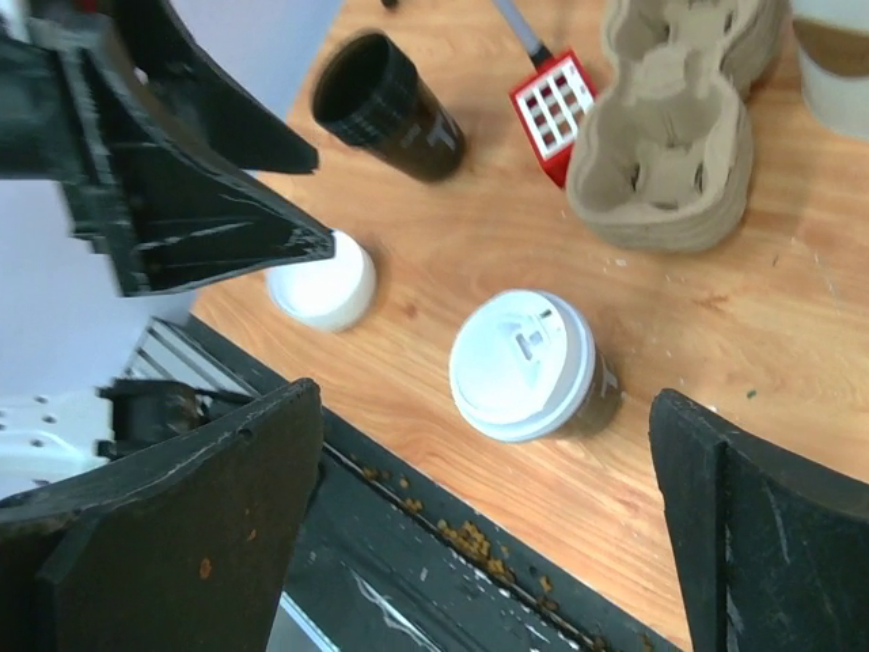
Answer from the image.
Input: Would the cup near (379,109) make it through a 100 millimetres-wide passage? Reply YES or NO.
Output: YES.
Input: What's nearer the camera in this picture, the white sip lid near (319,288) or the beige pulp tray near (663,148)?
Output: The beige pulp tray.
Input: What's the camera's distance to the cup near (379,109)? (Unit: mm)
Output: ~447 millimetres.
